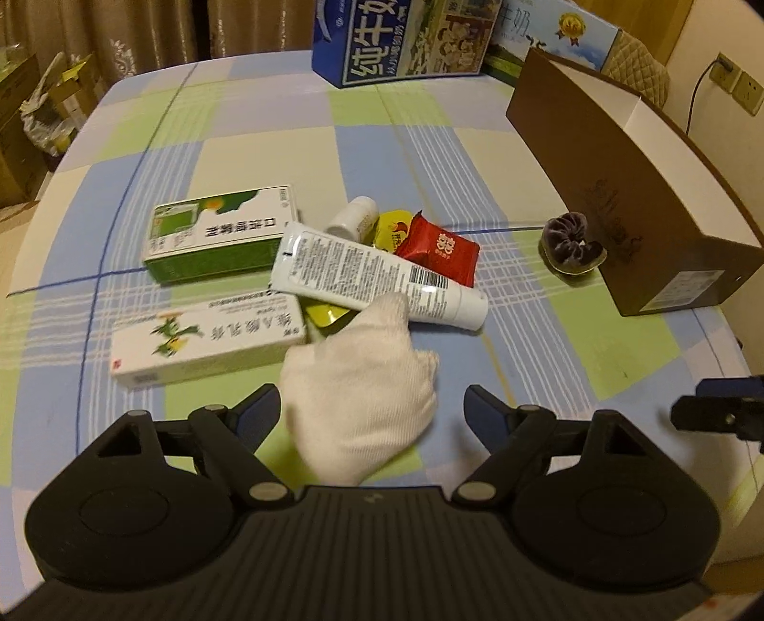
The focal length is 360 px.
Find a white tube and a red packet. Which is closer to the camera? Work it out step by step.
White tube: pixel (319, 266), depth: about 21.9 cm
Red packet: pixel (430, 246), depth: about 25.5 cm
Comparison: 21.9 < 25.5
Answer: white tube
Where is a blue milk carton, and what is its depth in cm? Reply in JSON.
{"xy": [364, 42], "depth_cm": 37.2}
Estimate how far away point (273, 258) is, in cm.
24.7
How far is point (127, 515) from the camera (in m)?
0.044
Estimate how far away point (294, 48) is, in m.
1.157
